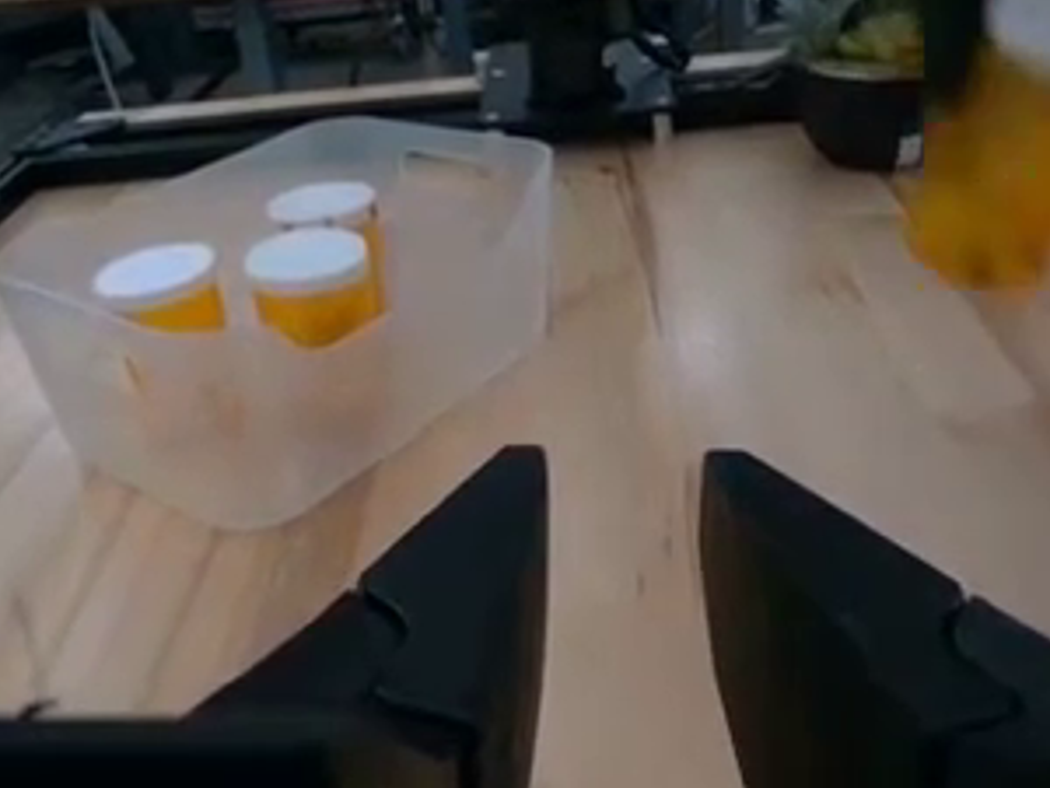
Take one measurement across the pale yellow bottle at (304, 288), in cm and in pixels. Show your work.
Physical size ~ 4.2 cm
Opposite edges: (257, 298), (371, 276)
Size in pixels = sqrt((371 - 257)**2 + (298 - 276)**2) = 116 px
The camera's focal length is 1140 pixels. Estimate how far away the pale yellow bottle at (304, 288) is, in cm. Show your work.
Distance = focal length * physical size / size in pixels = 1140 * 4.2 / 116 = 41.3 cm
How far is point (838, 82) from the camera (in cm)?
62.3
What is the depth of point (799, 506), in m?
0.091
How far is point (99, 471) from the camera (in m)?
0.433
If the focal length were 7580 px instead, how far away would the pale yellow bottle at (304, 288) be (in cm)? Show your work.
Distance = focal length * physical size / size in pixels = 7580 * 4.2 / 116 = 274.4 cm
